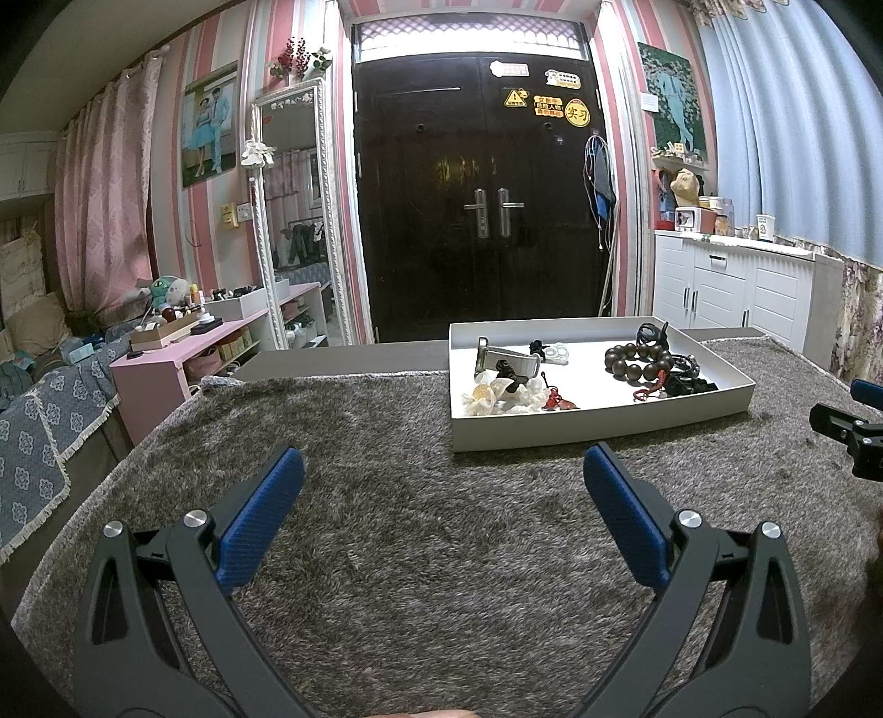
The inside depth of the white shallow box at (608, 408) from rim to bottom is 3 cm.
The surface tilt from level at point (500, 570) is 0°.
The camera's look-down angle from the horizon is 22°.
